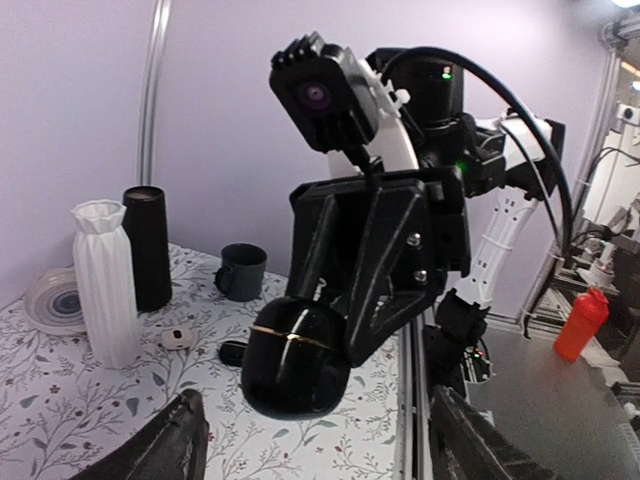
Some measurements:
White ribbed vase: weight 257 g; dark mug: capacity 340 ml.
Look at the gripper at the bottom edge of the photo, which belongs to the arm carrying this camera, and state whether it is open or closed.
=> Open
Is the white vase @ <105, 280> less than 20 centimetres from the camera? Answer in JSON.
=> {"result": false}
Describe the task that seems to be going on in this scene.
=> A robot arm seems to be picking up or moving a dark, rounded cup-like object over a table.
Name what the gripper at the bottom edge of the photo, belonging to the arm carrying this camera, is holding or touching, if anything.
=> Nothing
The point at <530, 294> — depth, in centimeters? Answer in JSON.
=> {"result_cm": 70.9}
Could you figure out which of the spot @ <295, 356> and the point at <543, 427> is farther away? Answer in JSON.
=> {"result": "point at <543, 427>"}
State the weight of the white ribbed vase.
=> 257 g
